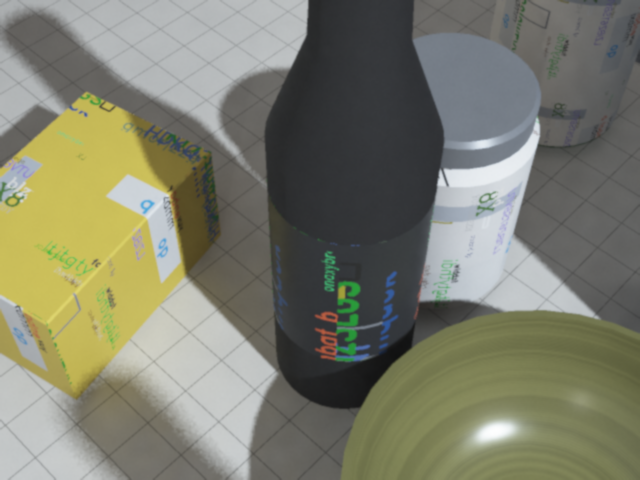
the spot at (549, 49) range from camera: 45 cm
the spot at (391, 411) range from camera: 37 cm
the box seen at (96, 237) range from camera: 39 cm
